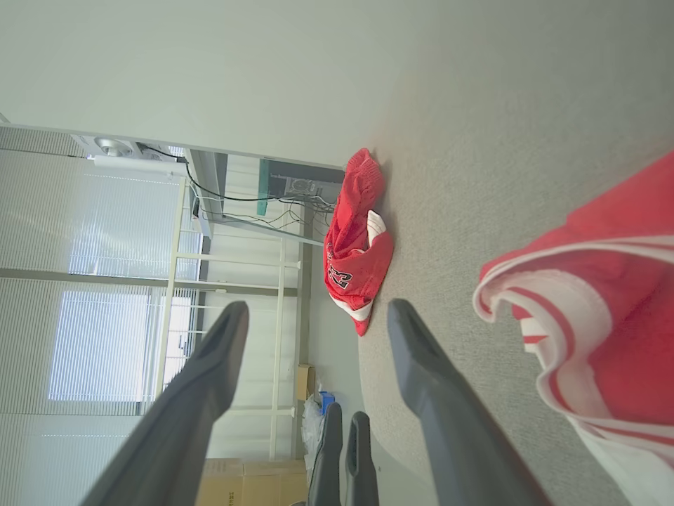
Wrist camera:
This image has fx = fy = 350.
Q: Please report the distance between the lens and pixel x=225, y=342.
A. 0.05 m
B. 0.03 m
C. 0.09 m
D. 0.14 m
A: C
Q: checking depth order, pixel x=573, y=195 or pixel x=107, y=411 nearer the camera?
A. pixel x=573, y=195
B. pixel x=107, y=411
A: A
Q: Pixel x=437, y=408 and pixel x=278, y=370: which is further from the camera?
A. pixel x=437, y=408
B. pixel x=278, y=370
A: B
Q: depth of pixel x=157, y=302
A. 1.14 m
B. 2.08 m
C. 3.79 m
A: B
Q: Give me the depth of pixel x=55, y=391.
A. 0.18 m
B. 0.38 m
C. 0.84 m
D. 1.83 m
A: D
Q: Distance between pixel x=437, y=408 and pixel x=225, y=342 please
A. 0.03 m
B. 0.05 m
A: B
